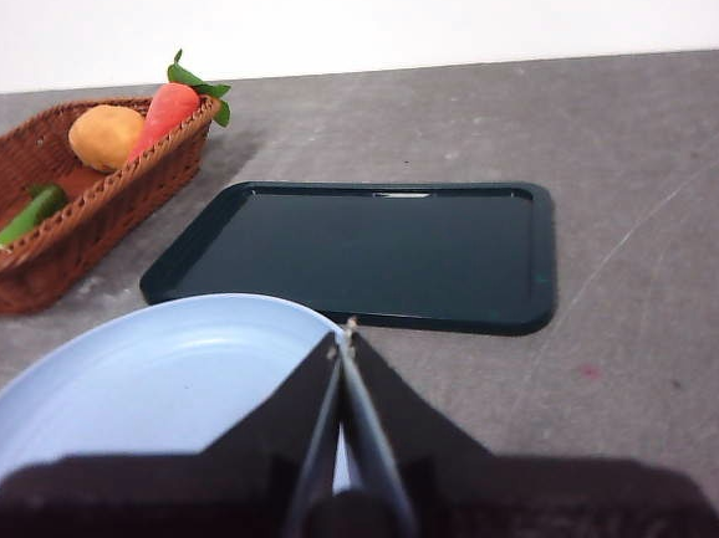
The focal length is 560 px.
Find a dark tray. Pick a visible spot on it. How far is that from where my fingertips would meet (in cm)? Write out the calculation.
Where the fingertips would meet: pixel (341, 346), depth ≈ 13.4 cm
Dark tray: pixel (370, 254), depth ≈ 37.8 cm
Forward = object depth − fingertip depth = 37.8 − 13.4 = 24.4 cm
Right of the fingertips ≈ 1.9 cm
Down from the fingertips ≈ -1.5 cm
Straight-line distance = √(forward² + right² + down²) = √(24.4² + 1.9² + (-1.5)²) = 24.5 cm
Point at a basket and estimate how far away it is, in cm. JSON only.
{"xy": [57, 259], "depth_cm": 36.8}
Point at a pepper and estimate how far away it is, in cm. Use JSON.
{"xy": [25, 215], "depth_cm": 41.0}
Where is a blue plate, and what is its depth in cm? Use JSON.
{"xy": [146, 389], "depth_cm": 30.6}
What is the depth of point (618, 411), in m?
0.251
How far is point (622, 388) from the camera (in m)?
0.262
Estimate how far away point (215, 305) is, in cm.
32.6
